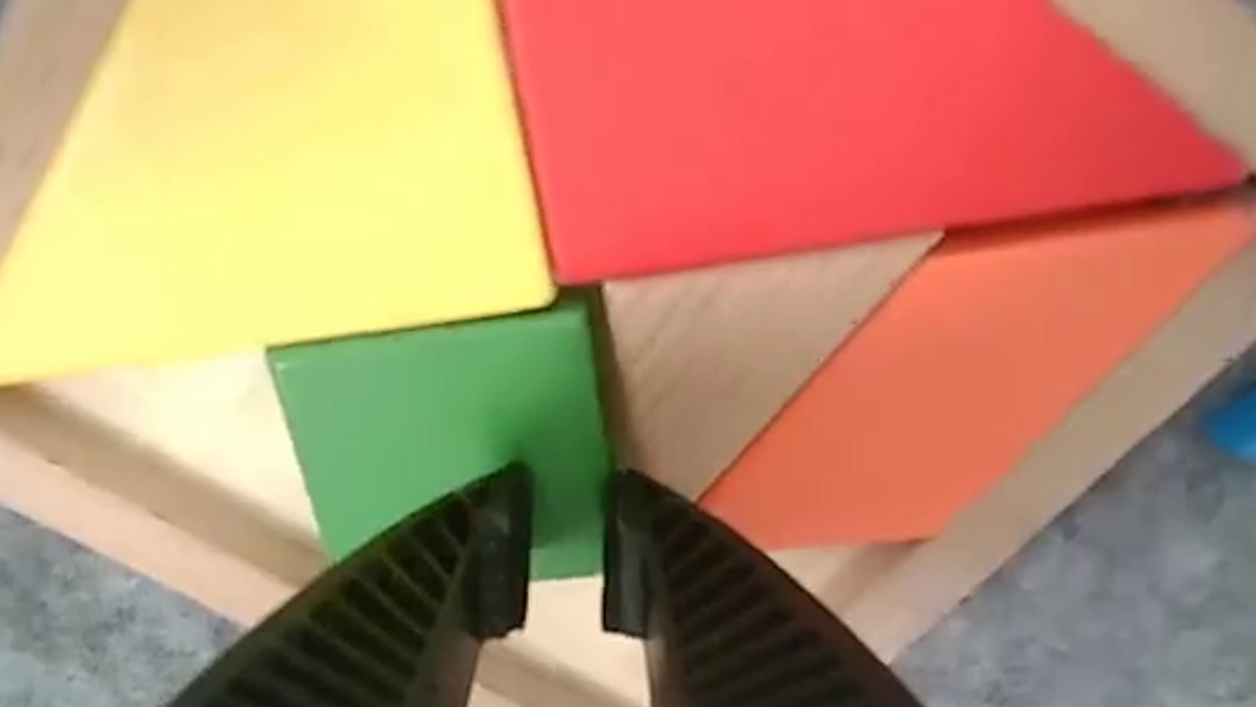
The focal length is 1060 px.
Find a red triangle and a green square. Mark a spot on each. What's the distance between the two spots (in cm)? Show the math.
Red triangle: pixel (782, 22), depth ≈ 9.6 cm
Green square: pixel (440, 431), depth ≈ 11.7 cm
Offset in the image plane ≈ 5.2 cm
Depth offset = 11.7 − 9.6 = 2.1 cm
Distance = √(offset in the image plane² + depth offset²) = √(5.2² + 2.1²) = 5.6 cm
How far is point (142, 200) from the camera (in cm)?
10.8
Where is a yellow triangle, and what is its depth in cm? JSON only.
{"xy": [289, 139], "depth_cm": 10.4}
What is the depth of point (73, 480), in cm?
12.2
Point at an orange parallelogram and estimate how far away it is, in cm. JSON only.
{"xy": [973, 372], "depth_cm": 11.1}
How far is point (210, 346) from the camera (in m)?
0.114
